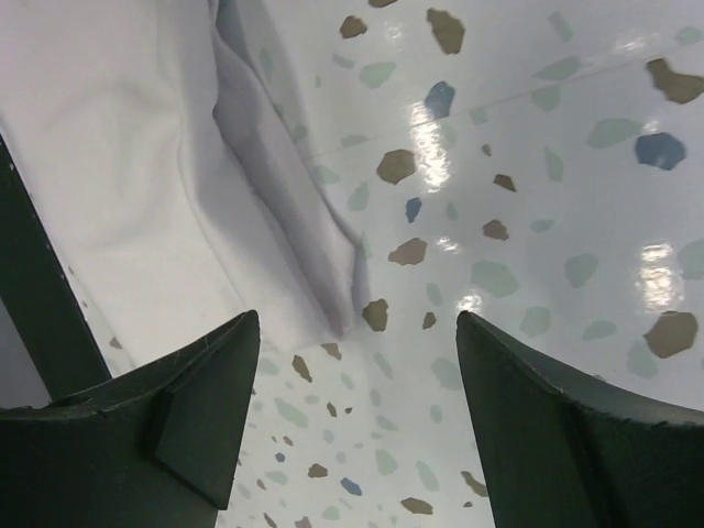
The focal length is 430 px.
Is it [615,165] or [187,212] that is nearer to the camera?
[615,165]

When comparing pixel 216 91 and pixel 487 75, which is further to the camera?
pixel 216 91

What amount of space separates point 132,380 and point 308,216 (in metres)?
0.146

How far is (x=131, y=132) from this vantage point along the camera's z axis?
207mm

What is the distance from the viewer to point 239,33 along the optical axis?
206 mm

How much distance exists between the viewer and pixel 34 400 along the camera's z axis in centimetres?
45.7

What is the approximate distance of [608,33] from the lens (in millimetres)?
144

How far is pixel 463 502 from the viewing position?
244mm

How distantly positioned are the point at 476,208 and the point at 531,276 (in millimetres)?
37

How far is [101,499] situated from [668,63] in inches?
7.41

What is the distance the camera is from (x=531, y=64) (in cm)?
15.7

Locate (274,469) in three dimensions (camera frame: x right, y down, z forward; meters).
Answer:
(-0.063, 0.145, 0.315)

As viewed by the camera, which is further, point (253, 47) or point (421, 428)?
point (421, 428)

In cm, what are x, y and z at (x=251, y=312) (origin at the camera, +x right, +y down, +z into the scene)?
(-3.6, 1.4, 14.4)

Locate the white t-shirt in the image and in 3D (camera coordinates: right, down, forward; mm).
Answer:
[122, 165], at (-120, -53, 217)

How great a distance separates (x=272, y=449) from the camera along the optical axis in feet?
1.011

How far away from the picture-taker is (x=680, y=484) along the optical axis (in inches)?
1.99

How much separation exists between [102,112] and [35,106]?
5.0 centimetres
